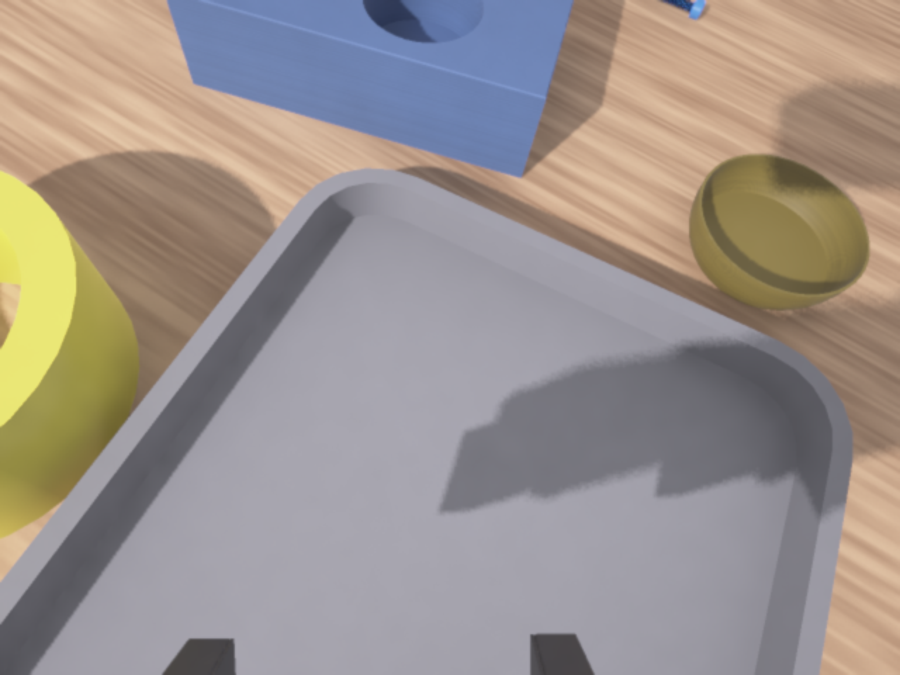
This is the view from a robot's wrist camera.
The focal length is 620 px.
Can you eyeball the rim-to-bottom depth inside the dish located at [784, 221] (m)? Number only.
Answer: 0.017
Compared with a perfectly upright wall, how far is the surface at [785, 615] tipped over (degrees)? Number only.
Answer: 0
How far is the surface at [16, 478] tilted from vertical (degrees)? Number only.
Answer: 0
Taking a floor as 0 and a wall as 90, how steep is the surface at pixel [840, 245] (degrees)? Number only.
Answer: 73
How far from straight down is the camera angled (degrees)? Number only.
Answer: 27
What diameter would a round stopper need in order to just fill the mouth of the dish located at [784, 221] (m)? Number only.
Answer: 0.064
